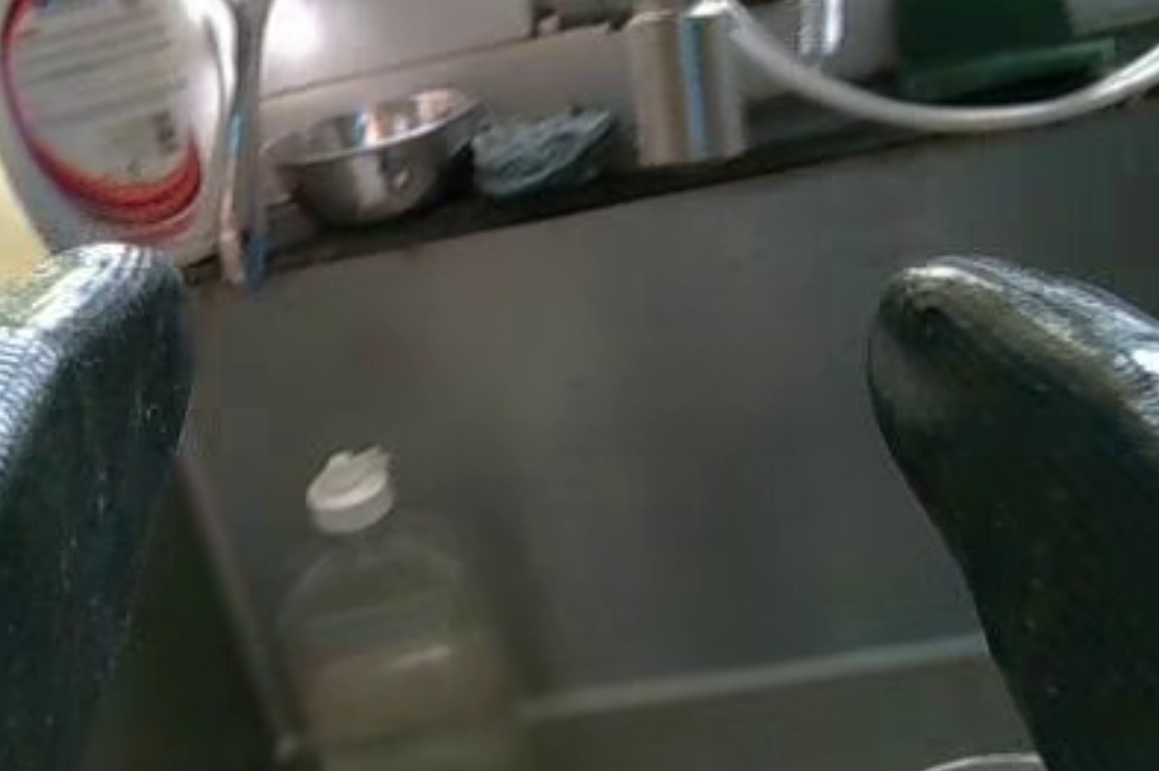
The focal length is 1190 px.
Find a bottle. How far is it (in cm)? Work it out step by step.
Position in the image: (395, 690)
Opposite edges: (301, 693), (500, 640)
Size in the image = √((500 - 301)² + (693 - 640)²) = 206 px
Real size ≈ 7.4 cm
Distance from the camera = focal length · real size / size in the image = 1190 · 7.4 / 206 = 42.7 cm
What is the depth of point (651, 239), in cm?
42.3
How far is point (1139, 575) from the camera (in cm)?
6.6
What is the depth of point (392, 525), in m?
0.42
